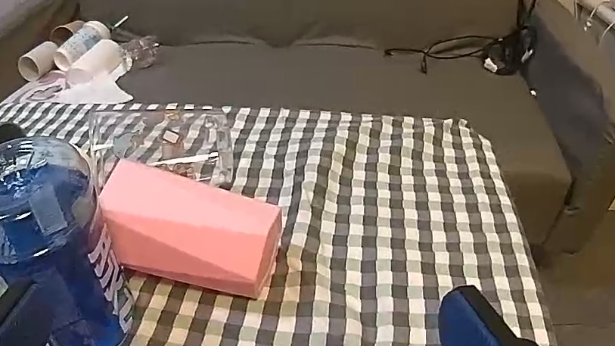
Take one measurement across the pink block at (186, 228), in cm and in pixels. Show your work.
True span ~ 5.4 cm
Endpoints: (172, 278), (201, 183)
Apparent span = sqrt((201 - 172)**2 + (278 - 183)**2) = 99 px
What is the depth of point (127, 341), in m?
0.234
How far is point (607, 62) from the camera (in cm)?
66.0
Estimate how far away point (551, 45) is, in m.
0.784
